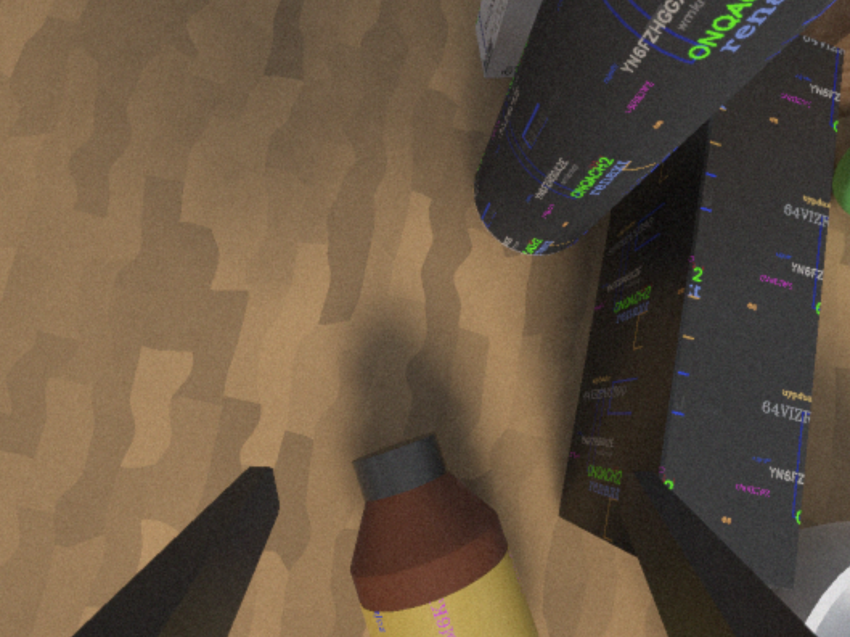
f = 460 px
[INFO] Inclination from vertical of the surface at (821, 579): 0 degrees
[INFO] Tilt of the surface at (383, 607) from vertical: 46 degrees
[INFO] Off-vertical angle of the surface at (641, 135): 0 degrees
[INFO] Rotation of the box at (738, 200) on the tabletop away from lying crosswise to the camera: 77 degrees
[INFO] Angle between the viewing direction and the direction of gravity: 14 degrees
